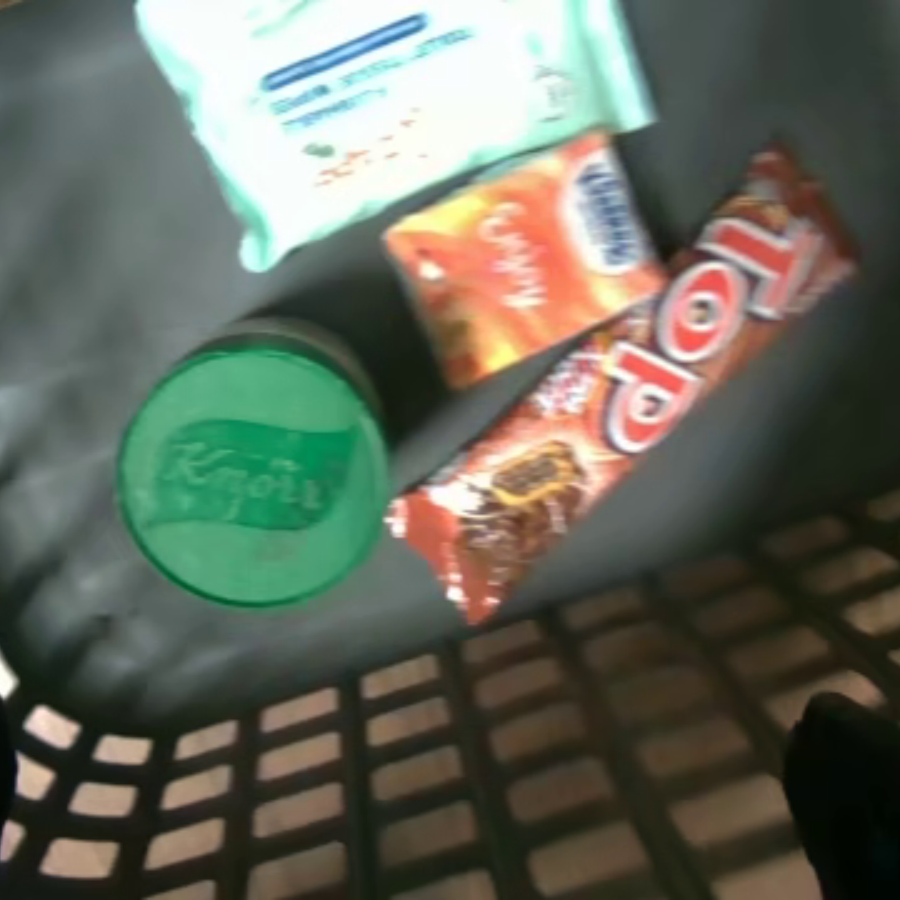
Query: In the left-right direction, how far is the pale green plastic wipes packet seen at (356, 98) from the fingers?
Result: 1.0 centimeters to the left
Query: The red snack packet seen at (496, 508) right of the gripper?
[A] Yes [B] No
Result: [A] Yes
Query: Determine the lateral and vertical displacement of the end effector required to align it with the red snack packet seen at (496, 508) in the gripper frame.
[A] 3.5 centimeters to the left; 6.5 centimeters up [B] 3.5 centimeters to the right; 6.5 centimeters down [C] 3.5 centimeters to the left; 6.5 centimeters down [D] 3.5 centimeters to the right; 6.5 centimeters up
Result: [B] 3.5 centimeters to the right; 6.5 centimeters down
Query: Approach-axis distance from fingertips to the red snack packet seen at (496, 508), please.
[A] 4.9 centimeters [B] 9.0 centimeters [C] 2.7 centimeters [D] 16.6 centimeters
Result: [D] 16.6 centimeters
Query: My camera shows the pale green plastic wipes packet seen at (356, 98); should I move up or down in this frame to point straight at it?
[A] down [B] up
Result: [B] up
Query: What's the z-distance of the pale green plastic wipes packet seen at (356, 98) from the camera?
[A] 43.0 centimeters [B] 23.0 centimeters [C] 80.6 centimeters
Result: [B] 23.0 centimeters
